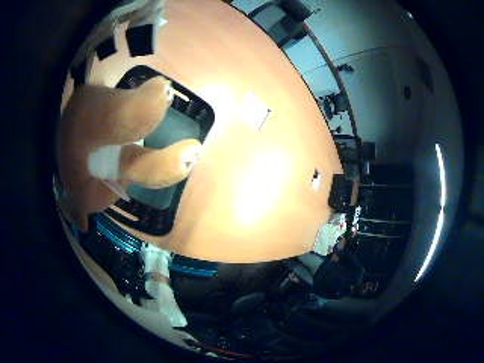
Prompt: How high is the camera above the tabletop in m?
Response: 0.419 metres.

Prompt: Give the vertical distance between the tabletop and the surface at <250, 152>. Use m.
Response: 0.000 metres.

